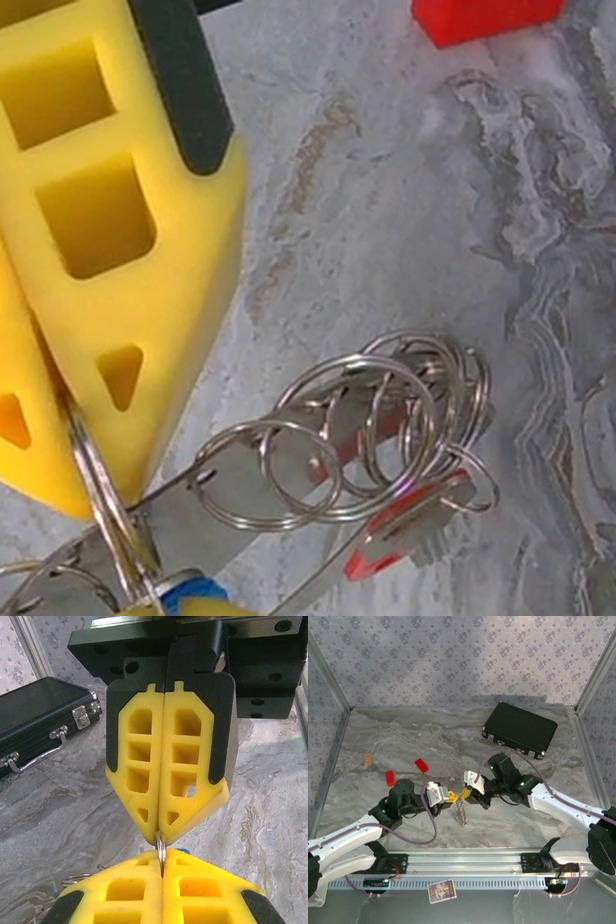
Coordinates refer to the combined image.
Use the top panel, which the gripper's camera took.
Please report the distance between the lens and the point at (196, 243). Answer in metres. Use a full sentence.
The point at (196, 243) is at a depth of 0.084 m.
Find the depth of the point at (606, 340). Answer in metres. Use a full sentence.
From the lens, the point at (606, 340) is about 0.315 m away.
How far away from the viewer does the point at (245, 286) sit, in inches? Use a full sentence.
The camera is separated from the point at (245, 286) by 12.4 in.
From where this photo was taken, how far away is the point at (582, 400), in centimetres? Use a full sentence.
Relative to the camera, the point at (582, 400) sits at a depth of 30.1 cm.
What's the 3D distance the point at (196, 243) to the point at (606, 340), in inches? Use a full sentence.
A straight line from the point at (196, 243) to the point at (606, 340) would be 10.2 in long.
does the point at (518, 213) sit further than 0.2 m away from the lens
yes
